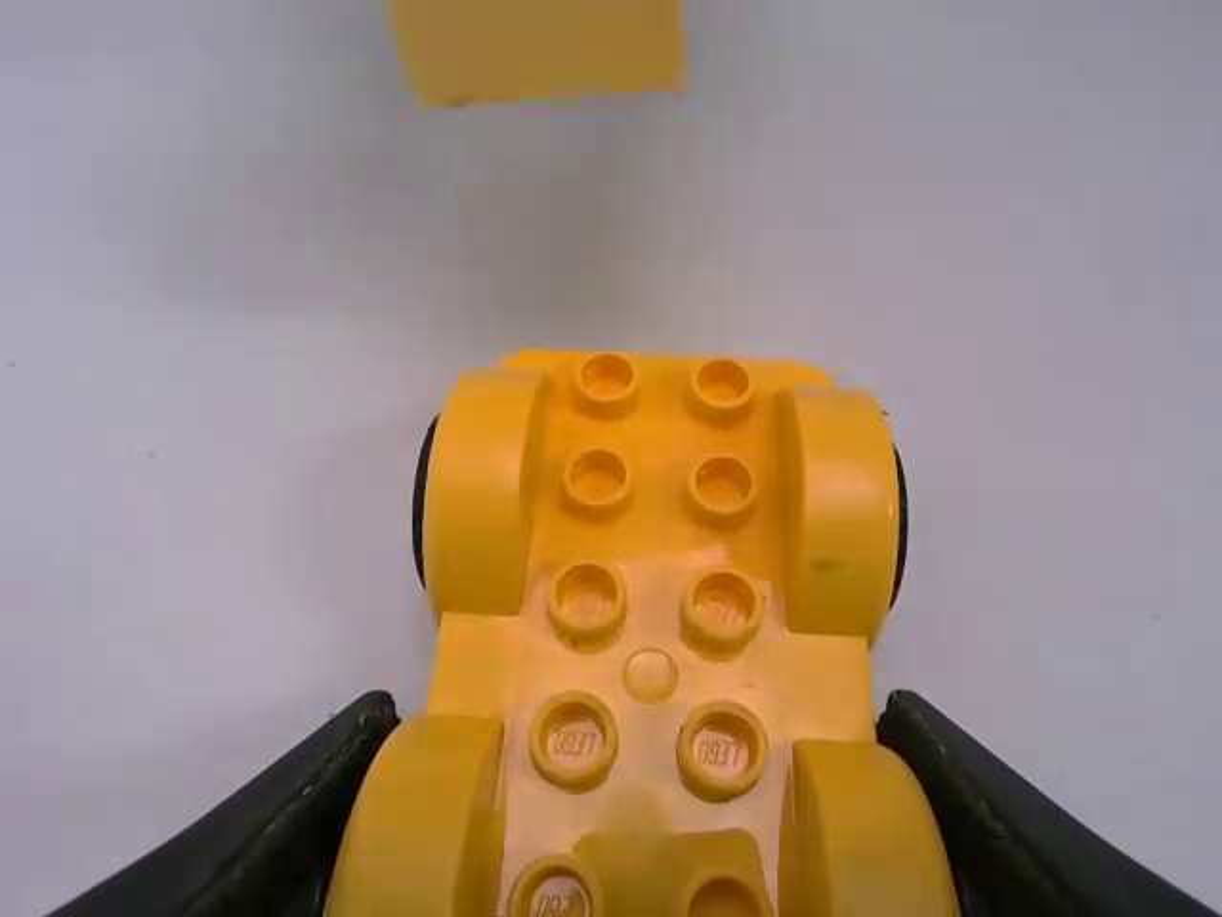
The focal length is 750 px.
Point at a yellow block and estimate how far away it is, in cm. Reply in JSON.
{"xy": [468, 48], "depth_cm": 8.9}
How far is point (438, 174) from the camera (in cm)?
16.0
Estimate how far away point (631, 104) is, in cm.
17.3
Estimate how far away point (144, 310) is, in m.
0.14
